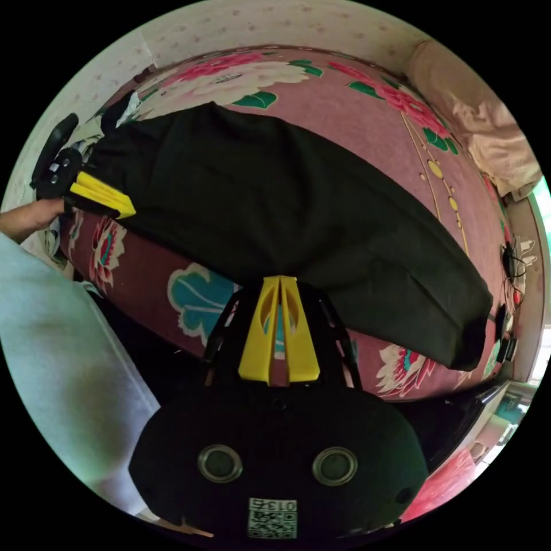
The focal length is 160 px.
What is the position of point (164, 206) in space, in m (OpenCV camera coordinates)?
(-0.165, -0.107, 0.188)

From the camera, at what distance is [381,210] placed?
19.6 cm

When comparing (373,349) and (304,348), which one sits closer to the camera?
(304,348)

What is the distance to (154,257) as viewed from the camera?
19.6cm

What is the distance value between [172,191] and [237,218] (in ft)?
0.383

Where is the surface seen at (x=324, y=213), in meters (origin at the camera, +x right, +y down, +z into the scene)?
(0.060, -0.085, 0.192)

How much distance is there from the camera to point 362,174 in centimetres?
20.3

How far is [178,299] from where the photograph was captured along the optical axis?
0.627 feet

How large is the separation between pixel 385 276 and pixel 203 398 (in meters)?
0.226

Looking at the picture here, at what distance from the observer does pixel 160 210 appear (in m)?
0.189

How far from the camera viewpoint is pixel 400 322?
18.1cm

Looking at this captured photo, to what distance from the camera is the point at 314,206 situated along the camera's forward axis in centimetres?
19.2

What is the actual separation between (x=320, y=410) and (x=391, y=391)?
26.0 cm

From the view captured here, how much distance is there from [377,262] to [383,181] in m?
0.147

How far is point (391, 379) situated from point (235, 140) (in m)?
0.447

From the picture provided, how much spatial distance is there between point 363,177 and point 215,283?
26.9 cm

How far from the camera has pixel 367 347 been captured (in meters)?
0.189

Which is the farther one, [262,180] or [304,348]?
[262,180]

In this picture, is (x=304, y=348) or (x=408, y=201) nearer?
(x=304, y=348)

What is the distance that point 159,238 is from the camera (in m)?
0.191

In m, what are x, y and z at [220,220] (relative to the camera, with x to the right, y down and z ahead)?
(-0.072, -0.075, 0.189)
